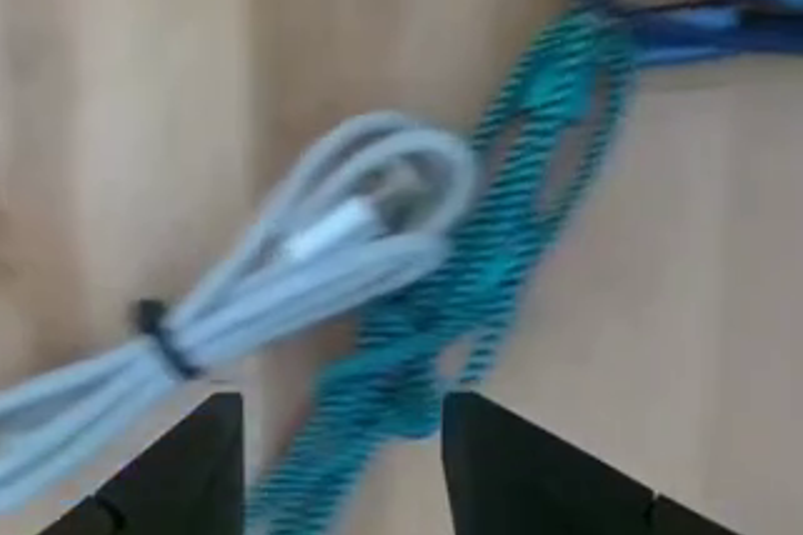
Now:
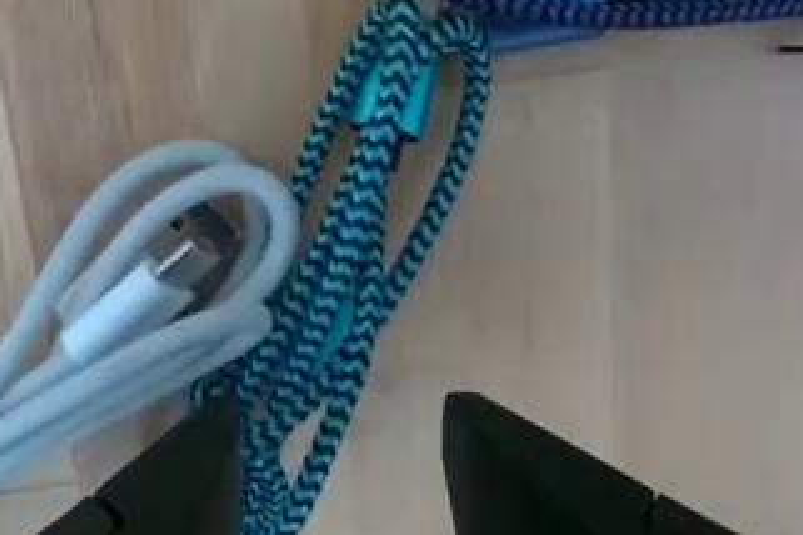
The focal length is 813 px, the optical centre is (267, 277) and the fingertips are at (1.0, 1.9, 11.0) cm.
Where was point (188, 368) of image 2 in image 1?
[381, 282]
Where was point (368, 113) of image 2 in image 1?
[537, 100]
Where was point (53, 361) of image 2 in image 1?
[273, 265]
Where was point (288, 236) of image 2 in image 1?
[467, 184]
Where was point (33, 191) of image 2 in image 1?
[265, 136]
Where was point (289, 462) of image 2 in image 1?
[445, 369]
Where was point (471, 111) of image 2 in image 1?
[615, 110]
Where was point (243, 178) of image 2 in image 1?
[435, 140]
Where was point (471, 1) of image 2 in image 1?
[628, 21]
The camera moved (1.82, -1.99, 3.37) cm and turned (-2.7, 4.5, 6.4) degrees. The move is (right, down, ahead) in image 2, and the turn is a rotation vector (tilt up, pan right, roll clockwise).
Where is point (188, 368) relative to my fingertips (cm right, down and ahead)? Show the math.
Match in image 1: (381, 282)
Lens distortion: small
With the camera's turn undone = (381, 282) rotated by (2.7, -4.5, -6.4) degrees = (314, 235)
Shift in y = 235 - 368 = -133 px
Pixels from centre = 235 - 277 = -42 px
Depth = (focal length × move down - pixels from centre × move ahead) / shift = (813 × (-1.99) - (-42) × 3.37) / (-133) = (-1617.87 - (-141.54)) / (-133) = -1476.33 / (-133) = 11.1 cm
Right of the camera = (x - centre x) × depth / focal length = (188 - 267) × 11.1 / 813 = -1.1 cm
Down from the camera = (y - centre y) × depth / focal length = (368 - 277) × 11.1 / 813 = 1.2 cm
From the fingertips = (right, down, depth) - fingertips = (-1.1, 1.2, 11.1) - (1.0, 1.9, 11.0) = (-2.1, -0.7, 0.1) cm
Between the fingers? maybe
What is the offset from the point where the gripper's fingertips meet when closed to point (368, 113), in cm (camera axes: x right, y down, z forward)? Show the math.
Match in image 1: (537, 100)
Lens distortion: small
With the camera's turn undone = (537, 100) rotated by (2.7, -4.5, -6.4) degrees = (448, 38)
Shift in x = 448 - 368 = 80 px
Pixels from centre = 448 - 267 = 181 px
Depth = (focal length × move right - pixels from centre × move ahead) / shift = (813 × 1.82 - 181 × 3.37) / 80 = (1479.66 - 609.97) / 80 = 869.69 / 80 = 10.9 cm
Right of the camera = (x - centre x) × depth / focal length = (368 - 267) × 10.9 / 813 = 1.4 cm
Down from the camera = (y - centre y) × depth / focal length = (113 - 277) × 10.9 / 813 = -2.2 cm
From the fingertips = (right, down, depth) - fingertips = (1.4, -2.2, 10.9) - (1.0, 1.9, 11.0) = (0.4, -4.1, -0.1) cm
Between the fingers? no
